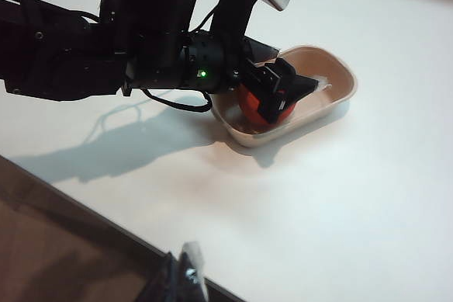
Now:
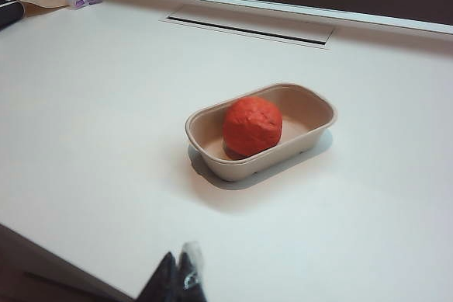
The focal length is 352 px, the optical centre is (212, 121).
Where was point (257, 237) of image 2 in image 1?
[272, 204]
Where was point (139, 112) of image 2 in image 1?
hidden
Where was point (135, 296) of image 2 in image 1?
[167, 252]
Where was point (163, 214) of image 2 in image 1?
[188, 178]
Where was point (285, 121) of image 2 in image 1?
hidden
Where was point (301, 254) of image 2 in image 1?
[310, 220]
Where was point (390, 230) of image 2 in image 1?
[393, 202]
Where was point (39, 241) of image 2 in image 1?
[80, 200]
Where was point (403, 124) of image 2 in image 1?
[422, 90]
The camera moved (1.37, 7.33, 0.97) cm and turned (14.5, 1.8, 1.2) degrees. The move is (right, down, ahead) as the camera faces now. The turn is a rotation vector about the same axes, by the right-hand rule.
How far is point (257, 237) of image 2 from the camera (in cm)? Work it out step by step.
In image 1: (272, 204)
Lens distortion: small
With the camera's turn undone = (272, 204) rotated by (-14.5, -1.8, -1.2) degrees = (269, 304)
Disparity in y = 304 - 237 = 67 px
Pixels from centre = 304 - 121 = 183 px
Depth = (focal length * move down - pixels from centre * move ahead) / disparity = (352 * 7.33 - 183 * 0.97) / 67 = (2580.16 - 177.51) / 67 = 2402.65 / 67 = 35.9 cm
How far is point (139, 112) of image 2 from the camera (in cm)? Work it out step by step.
In image 1: hidden, so can't triangulate
Estimated depth: about 54.0 cm
